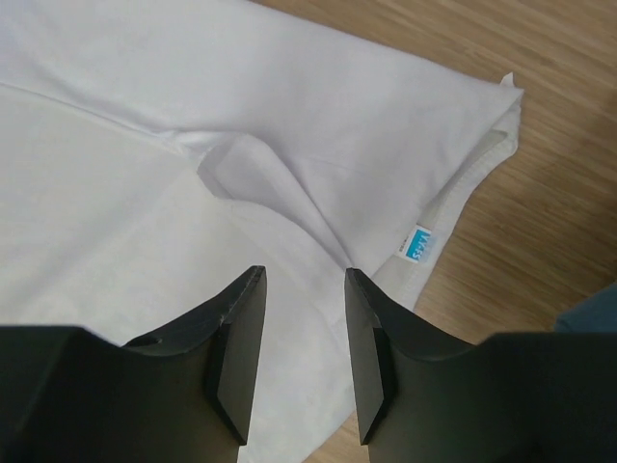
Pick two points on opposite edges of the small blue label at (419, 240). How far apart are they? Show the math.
Real size ≈ 2.4 cm
Edges: (411, 260), (425, 229)
Size in pixels = √((425 - 411)² + (260 - 229)²) = 34 px
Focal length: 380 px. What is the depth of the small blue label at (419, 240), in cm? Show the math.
Depth = focal length × real size / size in pixels = 380 × 2.4 / 34 = 26.8 cm
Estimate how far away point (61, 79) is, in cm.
28.3
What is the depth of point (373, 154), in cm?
26.4
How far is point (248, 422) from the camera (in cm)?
11.6
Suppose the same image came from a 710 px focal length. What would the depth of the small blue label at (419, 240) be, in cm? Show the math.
Depth = focal length × real size / size in pixels = 710 × 2.4 / 34 = 50.1 cm
